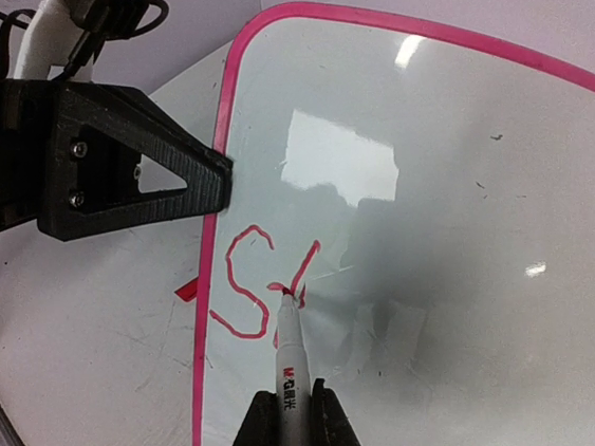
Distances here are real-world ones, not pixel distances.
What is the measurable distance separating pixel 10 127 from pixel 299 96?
115 millimetres

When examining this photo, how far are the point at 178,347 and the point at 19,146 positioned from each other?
23.7cm

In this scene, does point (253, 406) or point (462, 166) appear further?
point (462, 166)

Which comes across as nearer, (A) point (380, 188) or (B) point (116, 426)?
(A) point (380, 188)

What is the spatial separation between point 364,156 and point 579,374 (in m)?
0.13

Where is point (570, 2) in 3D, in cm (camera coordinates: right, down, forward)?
(36.8, -29.5, 33.1)

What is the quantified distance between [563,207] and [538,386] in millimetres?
78

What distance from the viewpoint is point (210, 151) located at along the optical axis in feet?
0.45

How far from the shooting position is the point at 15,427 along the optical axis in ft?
0.82

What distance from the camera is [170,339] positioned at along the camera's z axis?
0.31m

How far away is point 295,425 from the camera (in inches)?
2.92

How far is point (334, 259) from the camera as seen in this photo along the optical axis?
13.8 cm

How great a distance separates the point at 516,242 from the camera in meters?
0.11

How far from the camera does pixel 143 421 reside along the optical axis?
0.864 ft

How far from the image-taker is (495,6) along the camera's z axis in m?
0.41

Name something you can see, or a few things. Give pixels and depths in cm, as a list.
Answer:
- whiteboard [469, 180]: 11.5 cm
- marker [292, 354]: 9.8 cm

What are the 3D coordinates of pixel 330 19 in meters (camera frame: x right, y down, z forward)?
(0.012, -0.071, 0.114)

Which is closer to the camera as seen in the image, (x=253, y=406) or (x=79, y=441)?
(x=253, y=406)
